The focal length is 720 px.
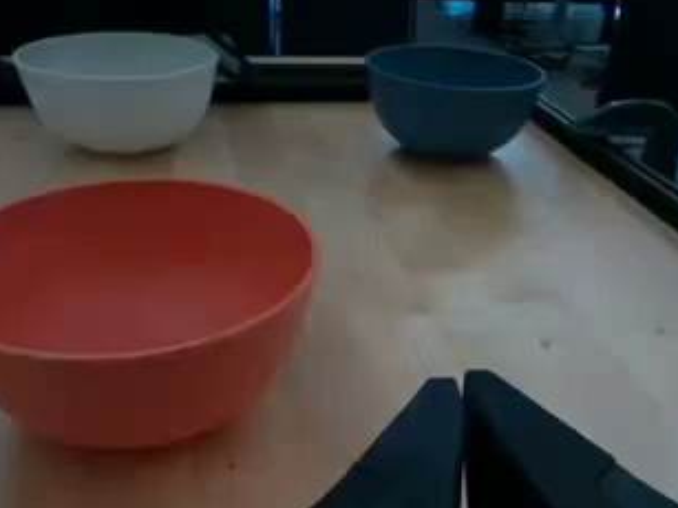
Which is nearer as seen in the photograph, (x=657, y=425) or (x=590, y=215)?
(x=657, y=425)

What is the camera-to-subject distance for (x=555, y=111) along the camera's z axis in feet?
2.266

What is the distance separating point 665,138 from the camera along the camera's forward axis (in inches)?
24.30

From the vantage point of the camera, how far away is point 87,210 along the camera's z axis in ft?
1.085

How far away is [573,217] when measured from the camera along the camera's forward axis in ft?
1.687

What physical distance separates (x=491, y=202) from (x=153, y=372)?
353 millimetres

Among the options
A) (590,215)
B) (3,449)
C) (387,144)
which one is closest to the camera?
(3,449)

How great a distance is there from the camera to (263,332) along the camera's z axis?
0.249 meters

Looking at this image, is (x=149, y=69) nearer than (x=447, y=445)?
No

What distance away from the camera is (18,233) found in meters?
0.312

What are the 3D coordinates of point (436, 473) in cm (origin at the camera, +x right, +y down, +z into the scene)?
(1.0, 2.2, 7.0)

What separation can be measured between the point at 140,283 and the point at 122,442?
0.101 meters

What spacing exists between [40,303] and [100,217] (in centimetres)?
4.6

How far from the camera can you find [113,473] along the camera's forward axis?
27.8 centimetres

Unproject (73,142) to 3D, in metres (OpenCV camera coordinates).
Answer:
(-0.200, -0.084, 0.561)

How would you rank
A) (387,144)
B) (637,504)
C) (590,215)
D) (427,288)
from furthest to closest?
(387,144), (590,215), (427,288), (637,504)

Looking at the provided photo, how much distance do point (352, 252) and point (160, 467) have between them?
202 mm

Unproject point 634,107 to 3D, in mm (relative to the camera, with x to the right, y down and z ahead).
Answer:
(258, -128, 614)

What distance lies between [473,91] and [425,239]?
0.142 metres

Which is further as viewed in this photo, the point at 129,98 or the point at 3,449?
the point at 129,98

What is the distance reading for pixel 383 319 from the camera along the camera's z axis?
1.263 ft

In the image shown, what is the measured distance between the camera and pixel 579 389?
13.21 inches

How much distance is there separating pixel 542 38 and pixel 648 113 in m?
4.509
